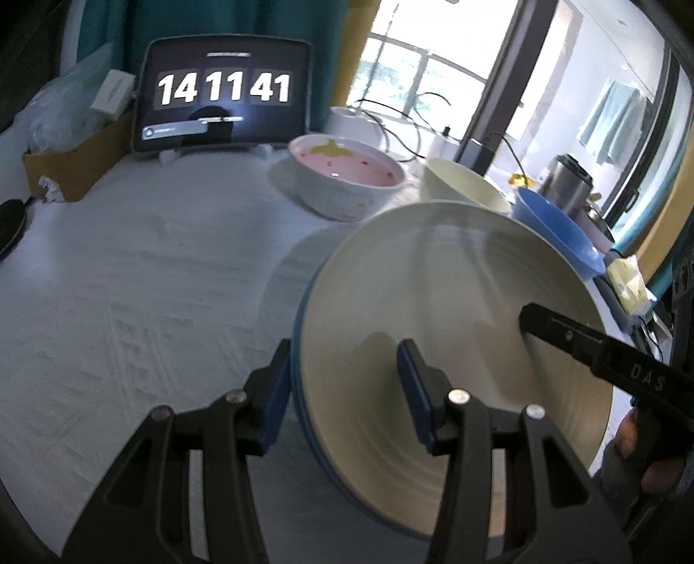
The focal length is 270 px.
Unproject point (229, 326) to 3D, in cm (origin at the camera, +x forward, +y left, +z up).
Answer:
(15.4, 7.3, -2.9)

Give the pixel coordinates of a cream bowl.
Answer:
(460, 187)

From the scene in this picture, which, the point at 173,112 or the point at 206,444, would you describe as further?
the point at 173,112

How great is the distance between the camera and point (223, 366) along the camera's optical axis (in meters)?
0.137

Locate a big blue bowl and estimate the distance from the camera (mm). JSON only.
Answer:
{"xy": [560, 230], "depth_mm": 304}

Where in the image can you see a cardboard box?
(74, 165)

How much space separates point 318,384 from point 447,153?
1.275 ft

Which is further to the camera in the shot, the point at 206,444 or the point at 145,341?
the point at 145,341

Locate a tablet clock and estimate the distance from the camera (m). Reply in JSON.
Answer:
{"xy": [226, 96], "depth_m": 0.261}

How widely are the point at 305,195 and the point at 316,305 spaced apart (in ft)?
0.490

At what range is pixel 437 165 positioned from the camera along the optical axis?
303mm

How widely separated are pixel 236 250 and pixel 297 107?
0.248 m

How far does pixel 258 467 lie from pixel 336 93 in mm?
466

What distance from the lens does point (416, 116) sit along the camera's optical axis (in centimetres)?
174.3

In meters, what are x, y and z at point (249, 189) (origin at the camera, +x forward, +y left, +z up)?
(0.255, 0.101, 0.094)

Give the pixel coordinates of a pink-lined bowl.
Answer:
(347,178)

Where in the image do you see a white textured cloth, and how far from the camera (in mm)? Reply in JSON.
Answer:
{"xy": [130, 282], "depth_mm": 148}

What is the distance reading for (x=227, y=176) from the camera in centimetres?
26.2

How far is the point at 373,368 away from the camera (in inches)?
4.67

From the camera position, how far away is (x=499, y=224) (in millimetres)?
166

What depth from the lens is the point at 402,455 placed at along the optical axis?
95 mm

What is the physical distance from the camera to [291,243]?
8.63 inches

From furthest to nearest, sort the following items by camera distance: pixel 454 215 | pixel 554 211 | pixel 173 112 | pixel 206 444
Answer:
1. pixel 554 211
2. pixel 173 112
3. pixel 454 215
4. pixel 206 444
